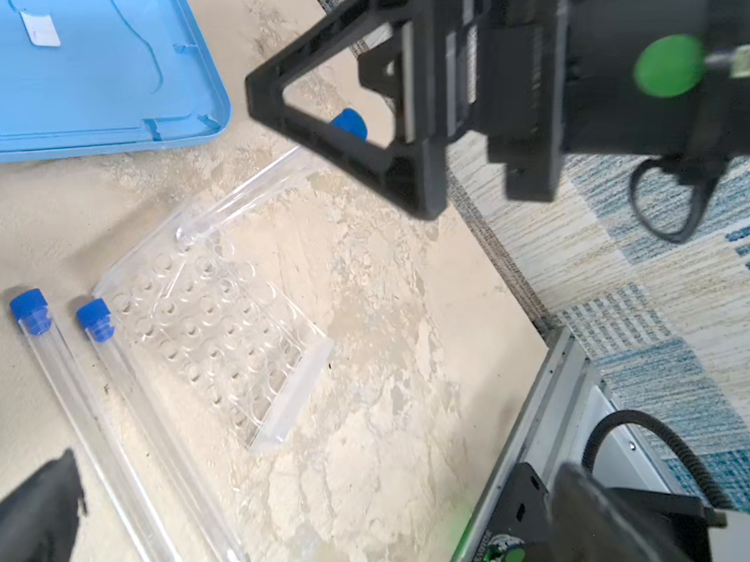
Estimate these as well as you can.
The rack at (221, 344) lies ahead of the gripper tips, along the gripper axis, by 7.3 inches.
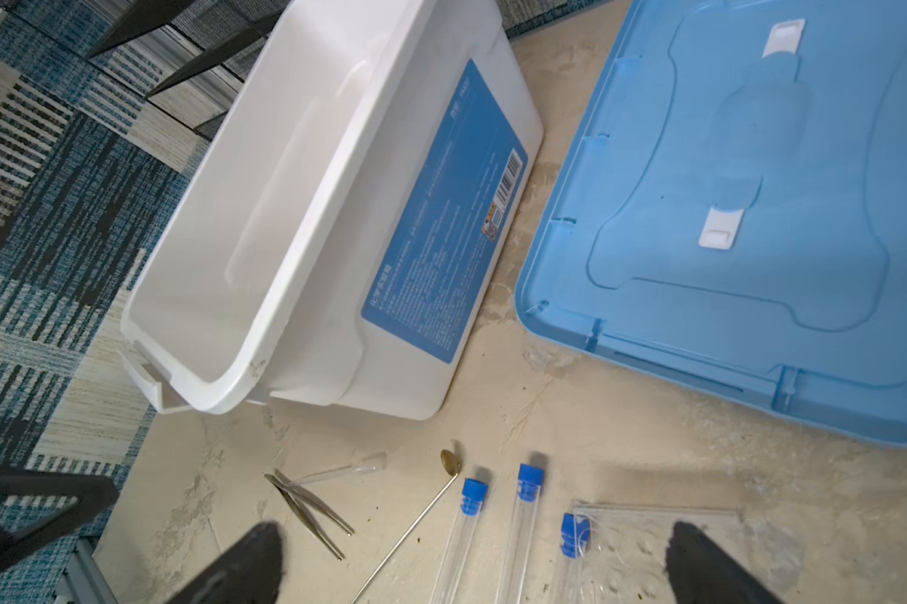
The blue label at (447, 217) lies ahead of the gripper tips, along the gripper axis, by 8.8 inches.
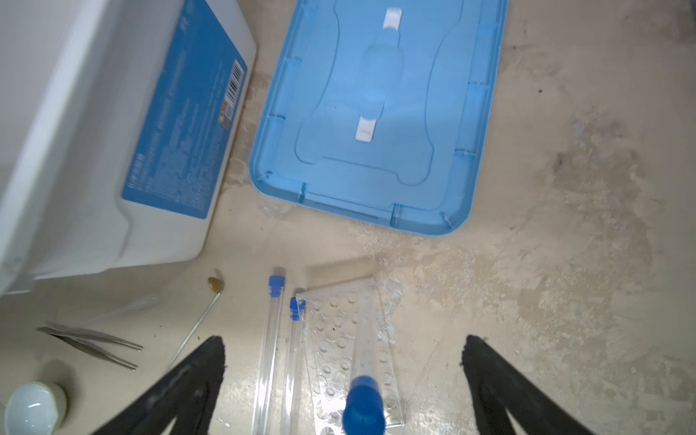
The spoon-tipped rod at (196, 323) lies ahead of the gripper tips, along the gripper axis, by 5.3 inches.
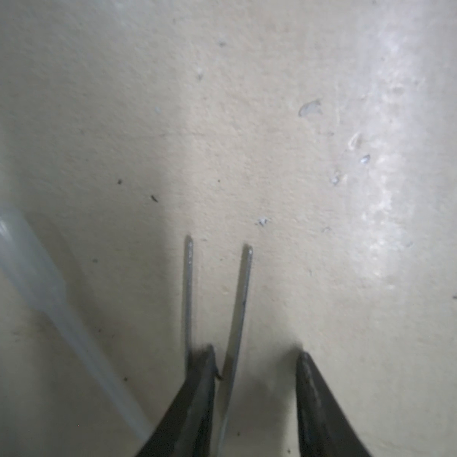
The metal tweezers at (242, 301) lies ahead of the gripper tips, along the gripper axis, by 0.3 inches.
